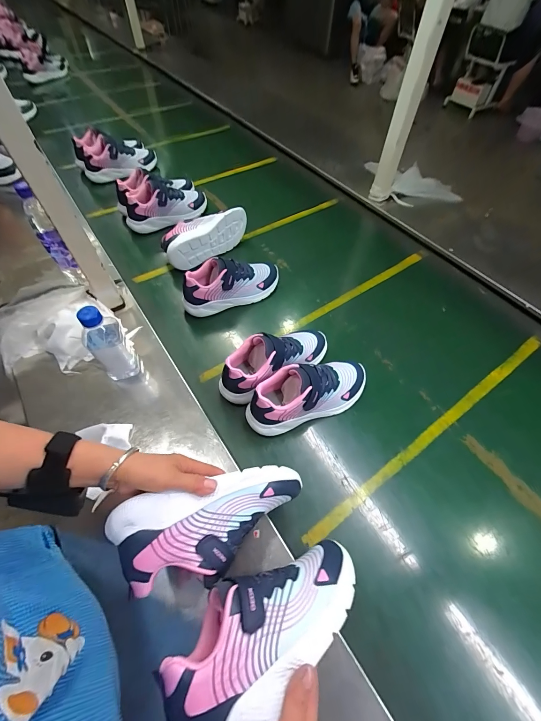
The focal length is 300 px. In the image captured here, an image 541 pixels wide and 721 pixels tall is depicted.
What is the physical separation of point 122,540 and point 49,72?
1893mm

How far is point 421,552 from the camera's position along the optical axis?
0.461 metres

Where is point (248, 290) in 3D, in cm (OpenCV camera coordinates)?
(-5.2, -16.3, 70.9)

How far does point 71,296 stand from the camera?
613mm

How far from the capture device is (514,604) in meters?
0.421

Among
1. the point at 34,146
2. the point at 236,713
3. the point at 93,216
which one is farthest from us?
the point at 93,216

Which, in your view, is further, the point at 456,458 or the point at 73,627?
the point at 456,458

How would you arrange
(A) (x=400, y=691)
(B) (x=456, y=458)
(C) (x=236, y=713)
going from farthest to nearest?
(B) (x=456, y=458)
(A) (x=400, y=691)
(C) (x=236, y=713)

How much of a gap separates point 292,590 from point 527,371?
0.655 meters

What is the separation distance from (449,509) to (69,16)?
282.4 cm

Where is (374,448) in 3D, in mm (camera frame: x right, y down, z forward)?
(190, 160, 552)

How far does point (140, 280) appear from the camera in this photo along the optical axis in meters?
0.755

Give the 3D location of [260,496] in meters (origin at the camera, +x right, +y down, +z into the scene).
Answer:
(-0.012, 0.171, 0.382)

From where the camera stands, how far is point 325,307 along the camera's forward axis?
73.0 centimetres

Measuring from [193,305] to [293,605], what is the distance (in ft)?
1.839

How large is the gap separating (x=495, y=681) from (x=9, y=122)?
93.5 cm

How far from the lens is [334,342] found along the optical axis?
29.38 inches

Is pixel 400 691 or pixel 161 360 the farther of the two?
pixel 161 360

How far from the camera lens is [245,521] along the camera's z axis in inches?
14.70

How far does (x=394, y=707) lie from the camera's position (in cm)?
35.7

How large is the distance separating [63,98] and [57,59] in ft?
0.440

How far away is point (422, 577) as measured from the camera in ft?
1.447

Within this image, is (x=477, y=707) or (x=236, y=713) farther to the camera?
(x=477, y=707)
